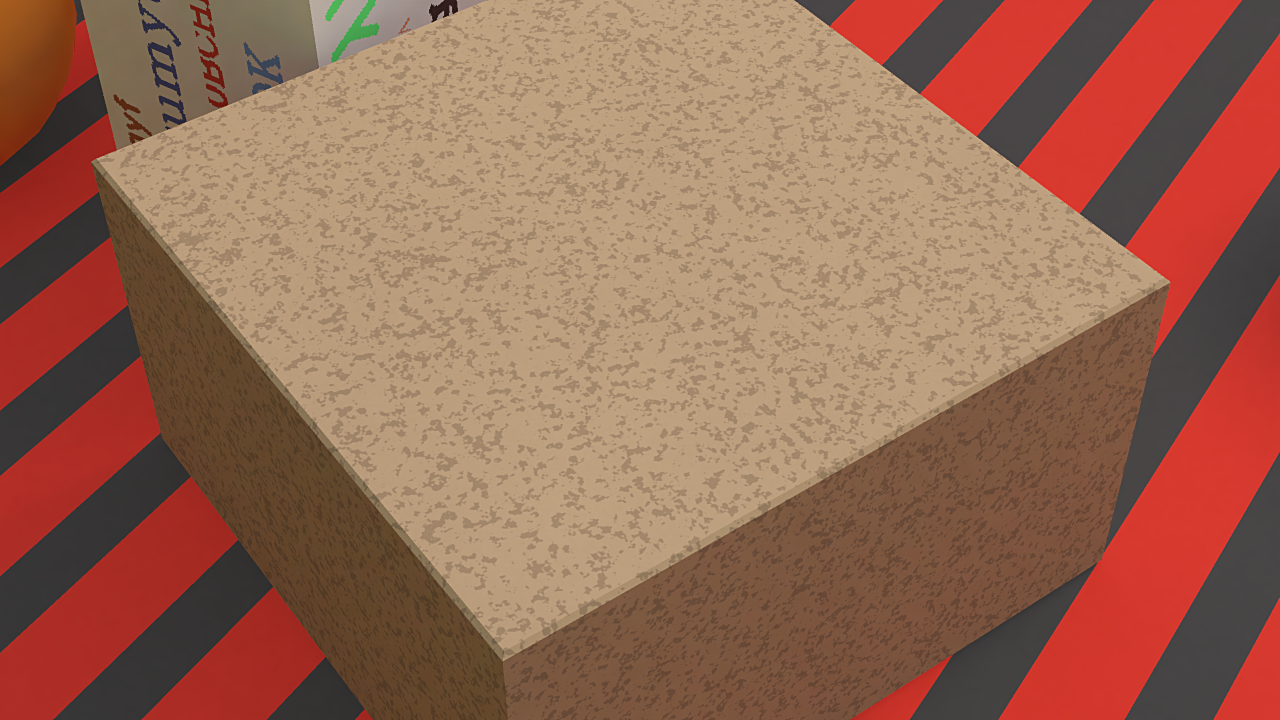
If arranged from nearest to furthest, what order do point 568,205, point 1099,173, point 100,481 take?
point 568,205, point 100,481, point 1099,173

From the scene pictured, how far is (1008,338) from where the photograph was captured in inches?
12.28

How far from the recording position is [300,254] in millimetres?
327

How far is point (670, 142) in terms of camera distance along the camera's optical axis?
347 mm

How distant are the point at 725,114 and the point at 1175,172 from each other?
0.145 m

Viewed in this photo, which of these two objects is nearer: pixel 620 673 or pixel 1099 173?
pixel 620 673

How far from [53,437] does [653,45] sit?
14.2 centimetres

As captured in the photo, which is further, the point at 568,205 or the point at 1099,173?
the point at 1099,173

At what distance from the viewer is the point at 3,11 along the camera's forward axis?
411mm

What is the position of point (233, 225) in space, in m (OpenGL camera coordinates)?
(-0.067, 0.022, -0.332)

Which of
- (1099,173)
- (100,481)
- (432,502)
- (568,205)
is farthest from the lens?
(1099,173)

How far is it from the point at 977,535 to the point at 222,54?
6.64 inches

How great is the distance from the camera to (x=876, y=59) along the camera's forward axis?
482mm

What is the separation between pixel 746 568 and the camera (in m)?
0.294

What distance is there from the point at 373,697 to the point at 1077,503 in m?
0.126

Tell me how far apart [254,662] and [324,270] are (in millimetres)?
78

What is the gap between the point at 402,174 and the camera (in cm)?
34.1

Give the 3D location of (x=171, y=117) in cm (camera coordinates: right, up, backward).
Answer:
(-9.5, 4.9, -40.5)

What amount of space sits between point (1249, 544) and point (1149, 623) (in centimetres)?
2.9

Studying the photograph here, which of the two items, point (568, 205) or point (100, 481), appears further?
point (100, 481)

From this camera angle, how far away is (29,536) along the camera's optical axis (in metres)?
0.378

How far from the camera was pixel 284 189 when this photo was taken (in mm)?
338

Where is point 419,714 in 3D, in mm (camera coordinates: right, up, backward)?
(-35, -56, -319)
